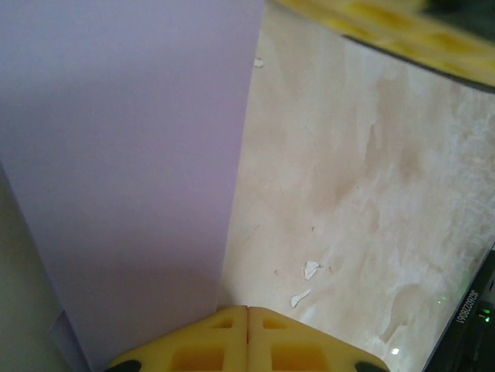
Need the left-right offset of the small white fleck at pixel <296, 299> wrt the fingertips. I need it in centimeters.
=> Right 1.6 centimeters.
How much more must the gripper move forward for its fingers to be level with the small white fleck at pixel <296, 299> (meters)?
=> 0.020 meters.
